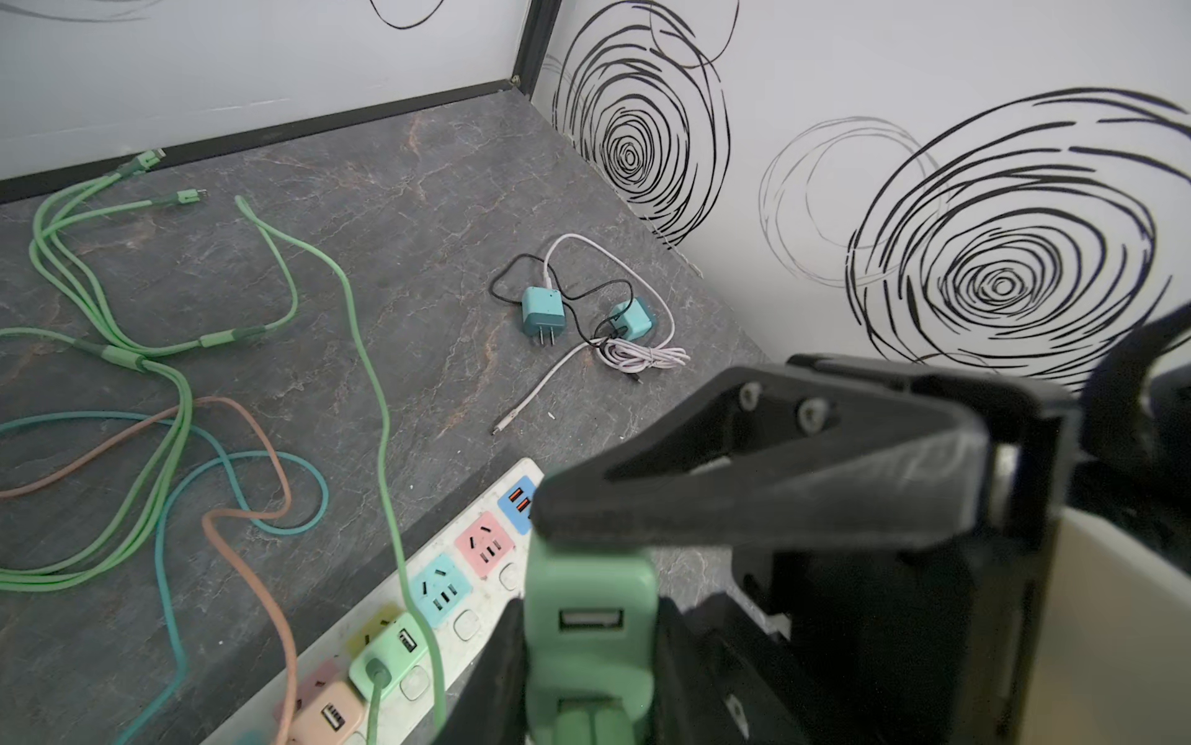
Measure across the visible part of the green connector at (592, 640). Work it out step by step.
Actual size ≈ 2.4 cm
Endpoints: (526, 640), (654, 640)
Size in the image = 654 - 526 = 128 px
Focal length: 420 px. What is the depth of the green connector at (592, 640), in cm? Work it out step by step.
Distance from the camera = focal length · actual size / size in the image = 420 · 2.4 / 128 = 7.9 cm
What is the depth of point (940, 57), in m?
0.417
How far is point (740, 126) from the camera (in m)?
0.552
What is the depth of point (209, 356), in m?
0.320
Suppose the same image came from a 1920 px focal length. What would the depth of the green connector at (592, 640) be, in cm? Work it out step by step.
Distance from the camera = focal length · actual size / size in the image = 1920 · 2.4 / 128 = 36.0 cm
